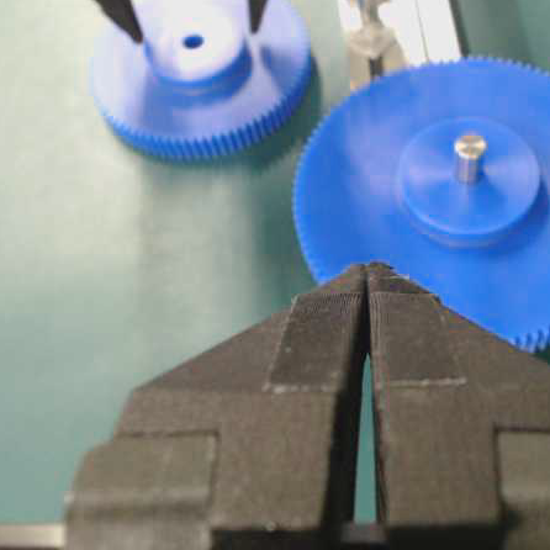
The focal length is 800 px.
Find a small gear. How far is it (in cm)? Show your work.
Position in the image: (199, 93)
Edges: (106, 118), (301, 20)
Apparent size = √((301 − 106)² + (118 − 20)²) = 218 px
True size ≈ 12.0 cm
Distance from the camera = focal length × true size ÷ apparent size = 800 × 12.0 ÷ 218 = 44.0 cm
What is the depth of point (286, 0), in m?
0.483
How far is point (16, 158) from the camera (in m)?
0.436
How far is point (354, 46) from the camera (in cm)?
42.4
